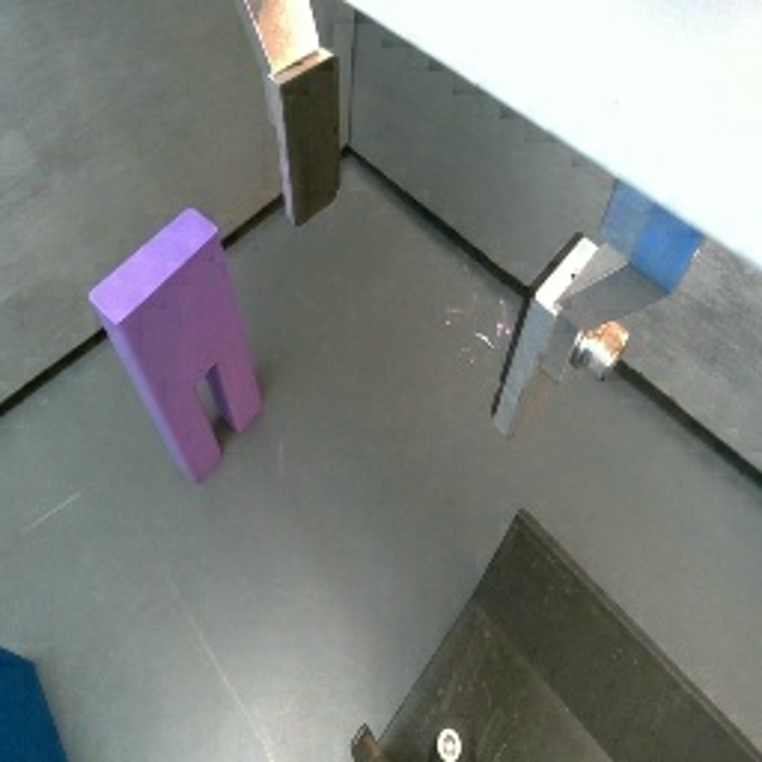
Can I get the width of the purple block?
about 55 mm
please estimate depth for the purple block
about 197 mm
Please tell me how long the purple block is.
about 98 mm
